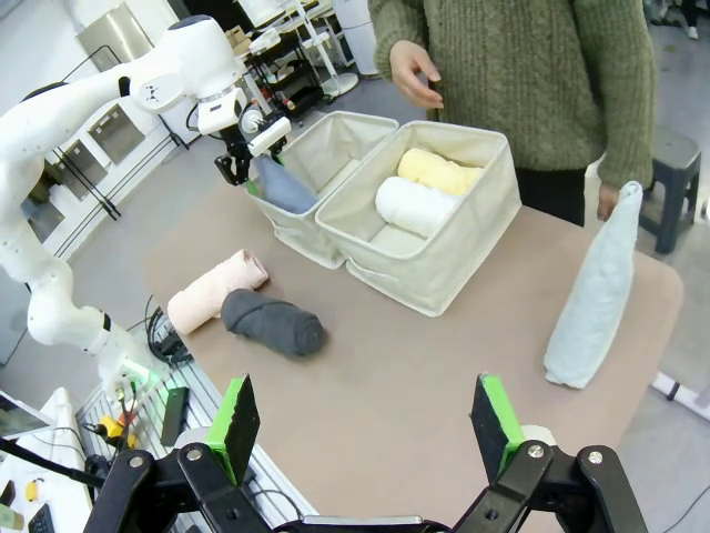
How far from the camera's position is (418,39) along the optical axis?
2.111 ft

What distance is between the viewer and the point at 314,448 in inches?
21.87

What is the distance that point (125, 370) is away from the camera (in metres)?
0.91

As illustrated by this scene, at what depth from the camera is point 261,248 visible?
2.866 feet

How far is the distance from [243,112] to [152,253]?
2.151ft

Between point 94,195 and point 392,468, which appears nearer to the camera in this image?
point 392,468

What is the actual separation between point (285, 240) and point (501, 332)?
1.578ft

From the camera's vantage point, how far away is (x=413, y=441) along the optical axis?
1.674 ft

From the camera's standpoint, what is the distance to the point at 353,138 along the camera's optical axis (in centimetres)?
86.2

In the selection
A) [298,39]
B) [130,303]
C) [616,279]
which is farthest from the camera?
[298,39]

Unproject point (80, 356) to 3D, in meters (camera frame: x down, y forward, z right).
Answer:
(0.610, 2.493, -2.081)

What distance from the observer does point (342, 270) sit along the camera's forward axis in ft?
2.44

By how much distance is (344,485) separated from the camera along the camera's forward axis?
50.6 centimetres

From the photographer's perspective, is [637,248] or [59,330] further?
[637,248]

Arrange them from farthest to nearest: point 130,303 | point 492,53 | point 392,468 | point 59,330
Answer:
point 130,303, point 59,330, point 492,53, point 392,468

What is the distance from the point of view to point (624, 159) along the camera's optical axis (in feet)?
1.64

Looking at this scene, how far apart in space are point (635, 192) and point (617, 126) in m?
0.21

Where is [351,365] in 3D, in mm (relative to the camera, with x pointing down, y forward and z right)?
(140, 616, -8)

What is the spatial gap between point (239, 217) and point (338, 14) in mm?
2760

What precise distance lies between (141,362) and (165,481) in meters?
1.02

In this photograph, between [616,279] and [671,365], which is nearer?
[616,279]

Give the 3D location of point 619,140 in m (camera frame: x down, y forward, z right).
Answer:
(-0.206, 0.495, 0.400)

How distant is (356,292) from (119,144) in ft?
13.41
